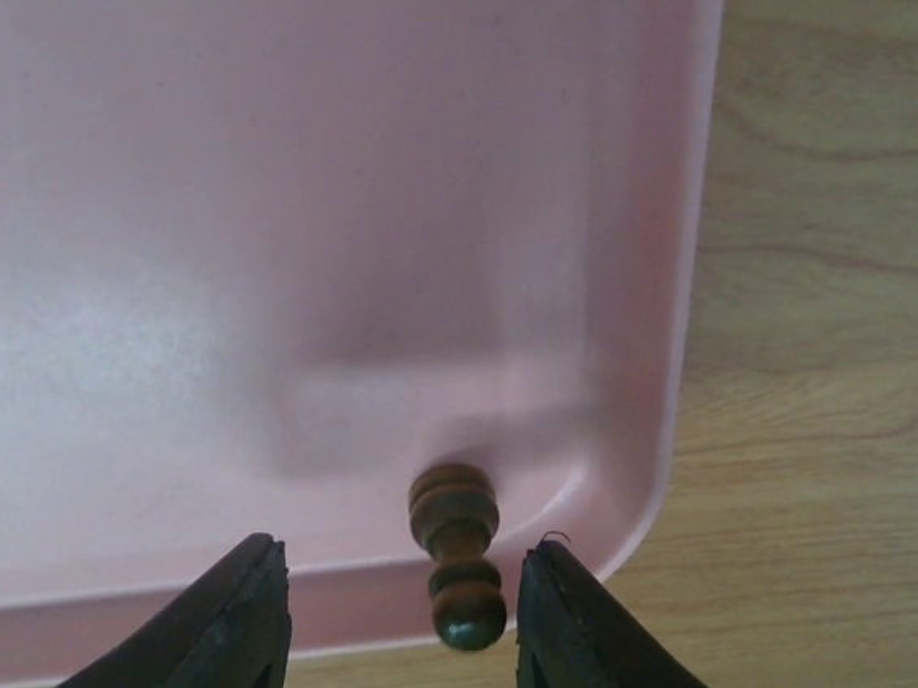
How far past the fingertips, in the pointing direction, is the pink tray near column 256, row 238 (cm)?
Answer:
1.3 centimetres
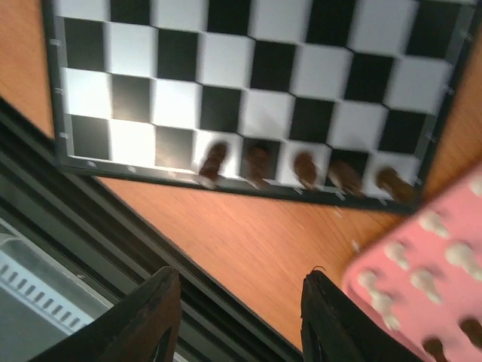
How far past the fingertips, in the pointing direction, is the pink tray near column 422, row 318?
(A) 12.2 centimetres
(B) 8.3 centimetres
Answer:
(A) 12.2 centimetres
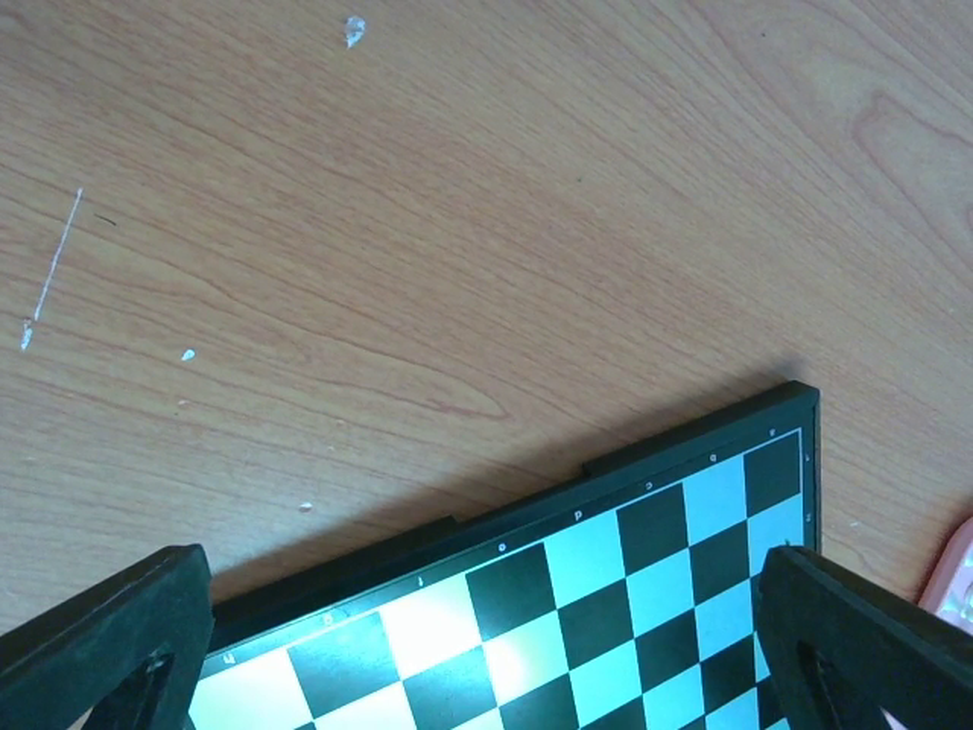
How far past the fingertips, in the pointing direction, is the board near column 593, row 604?
(A) 10.1 centimetres
(B) 16.7 centimetres
Answer:
(A) 10.1 centimetres
